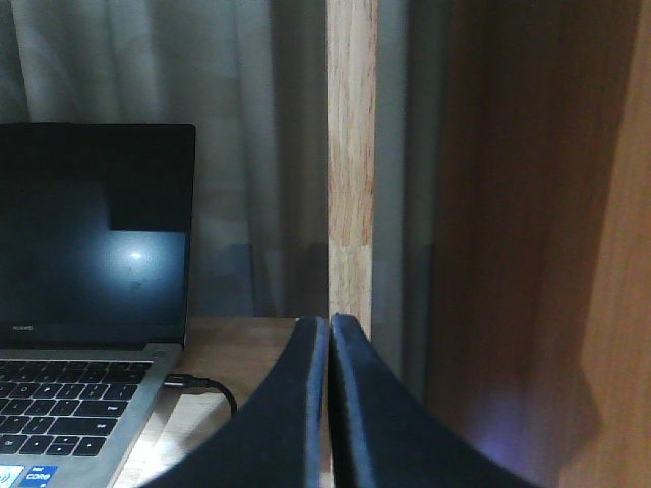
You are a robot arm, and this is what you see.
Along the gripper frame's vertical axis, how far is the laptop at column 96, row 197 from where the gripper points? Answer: down: 8.0 centimetres
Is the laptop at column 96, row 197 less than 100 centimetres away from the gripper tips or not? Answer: yes
